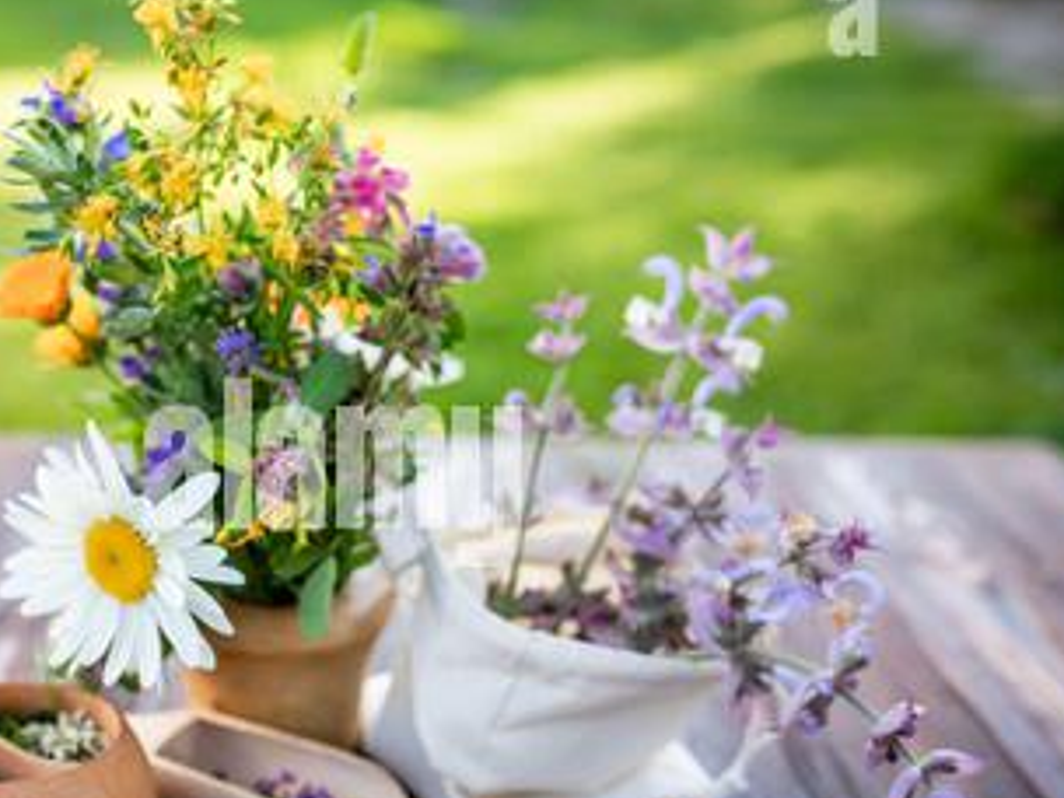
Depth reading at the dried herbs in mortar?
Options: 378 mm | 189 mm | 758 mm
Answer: 758 mm
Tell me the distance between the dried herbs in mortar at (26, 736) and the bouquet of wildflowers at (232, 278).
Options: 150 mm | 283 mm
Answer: 150 mm
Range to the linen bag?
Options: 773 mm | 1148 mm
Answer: 773 mm
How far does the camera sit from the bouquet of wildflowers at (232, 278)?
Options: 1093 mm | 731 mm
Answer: 731 mm
